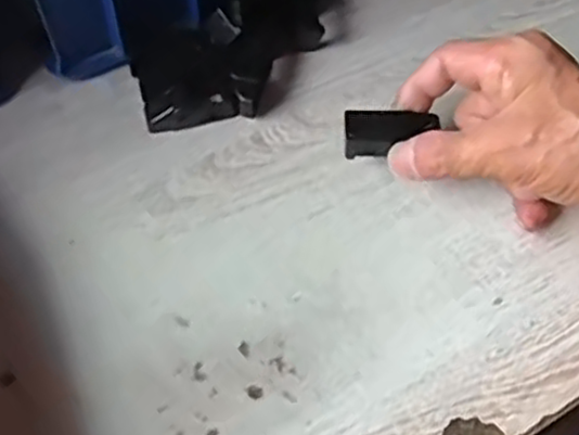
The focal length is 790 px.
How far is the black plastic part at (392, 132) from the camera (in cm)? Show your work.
Edge pixels: (344, 128), (440, 128)
Real size ≈ 5.1 cm
Apparent size = 440 - 344 = 96 px
Distance from the camera = focal length * real size / apparent size = 790 * 5.1 / 96 = 42.0 cm
